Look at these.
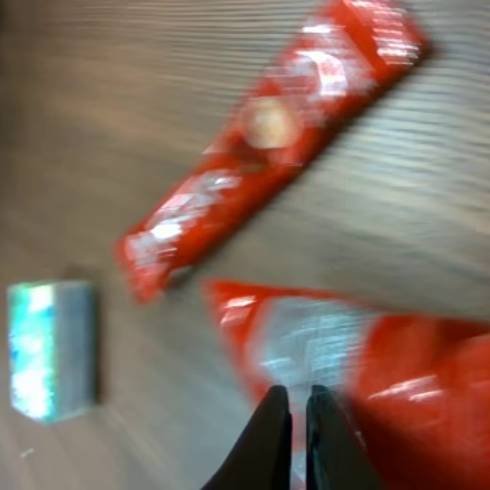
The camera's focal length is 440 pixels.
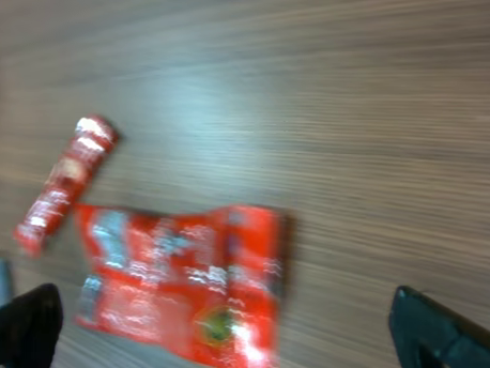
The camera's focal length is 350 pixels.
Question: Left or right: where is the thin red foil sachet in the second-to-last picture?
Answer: right

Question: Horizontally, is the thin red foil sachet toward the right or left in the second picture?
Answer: left

